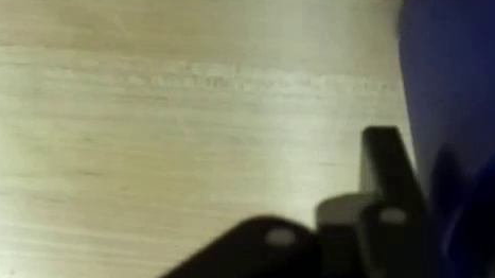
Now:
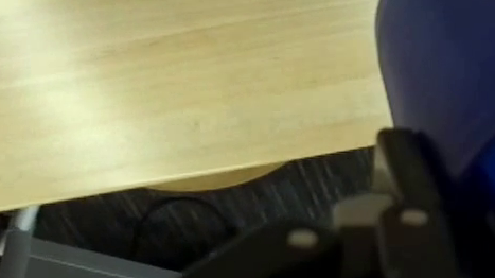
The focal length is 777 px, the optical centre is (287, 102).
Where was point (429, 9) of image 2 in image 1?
moved
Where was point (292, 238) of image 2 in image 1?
on the gripper
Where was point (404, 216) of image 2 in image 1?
on the gripper
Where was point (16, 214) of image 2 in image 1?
out of view
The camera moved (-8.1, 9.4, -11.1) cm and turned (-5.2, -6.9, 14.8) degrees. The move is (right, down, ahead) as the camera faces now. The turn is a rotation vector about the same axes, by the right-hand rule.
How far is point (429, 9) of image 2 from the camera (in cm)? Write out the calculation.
In image 1: it moved, so can't triangulate
Depth ≈ 18.6 cm
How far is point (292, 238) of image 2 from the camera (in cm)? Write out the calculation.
In image 1: it moves with the camera, so can't triangulate
Depth ≈ 11.8 cm
